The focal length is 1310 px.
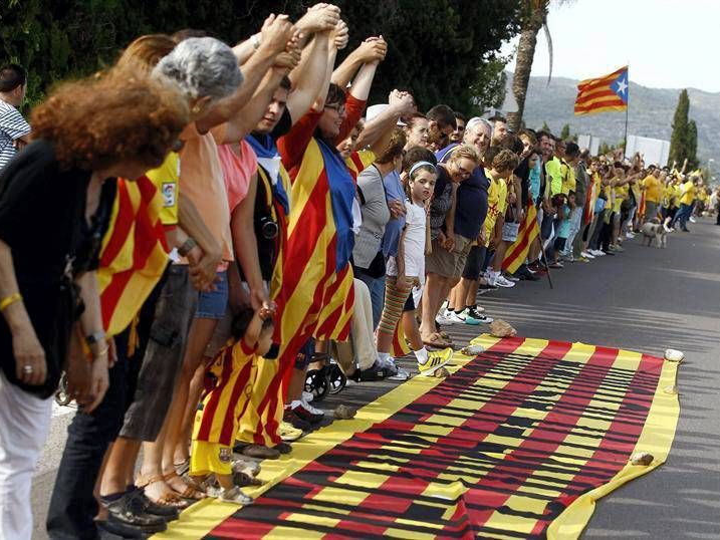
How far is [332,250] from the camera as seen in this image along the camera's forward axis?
286 inches

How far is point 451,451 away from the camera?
7.30 m

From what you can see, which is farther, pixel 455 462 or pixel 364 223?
pixel 364 223

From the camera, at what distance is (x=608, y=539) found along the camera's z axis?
5.98m

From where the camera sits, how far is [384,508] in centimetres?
599

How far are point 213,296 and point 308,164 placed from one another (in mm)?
1551

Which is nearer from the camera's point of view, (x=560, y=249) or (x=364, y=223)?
(x=364, y=223)

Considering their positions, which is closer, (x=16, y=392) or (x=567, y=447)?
(x=16, y=392)

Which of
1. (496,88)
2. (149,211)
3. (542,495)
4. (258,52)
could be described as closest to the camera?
(149,211)

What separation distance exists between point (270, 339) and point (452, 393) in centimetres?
318

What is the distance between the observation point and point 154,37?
199 inches

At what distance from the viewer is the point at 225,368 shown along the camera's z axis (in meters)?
6.25

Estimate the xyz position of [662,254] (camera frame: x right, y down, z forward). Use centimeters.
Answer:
(642, -33, 2786)

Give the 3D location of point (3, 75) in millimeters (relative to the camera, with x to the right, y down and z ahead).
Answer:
(-2602, -1418, 9589)

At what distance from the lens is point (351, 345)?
831 centimetres

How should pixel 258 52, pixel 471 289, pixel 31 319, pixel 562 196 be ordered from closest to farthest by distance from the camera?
pixel 31 319
pixel 258 52
pixel 471 289
pixel 562 196

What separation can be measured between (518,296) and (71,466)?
11687 mm

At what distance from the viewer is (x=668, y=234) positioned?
3952 cm

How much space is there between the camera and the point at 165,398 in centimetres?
531

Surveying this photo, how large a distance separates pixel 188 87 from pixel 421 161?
5465 mm

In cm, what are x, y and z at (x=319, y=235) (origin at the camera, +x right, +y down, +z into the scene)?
(-22, -19, 717)

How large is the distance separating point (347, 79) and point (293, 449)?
2152mm

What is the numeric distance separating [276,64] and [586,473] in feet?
9.69
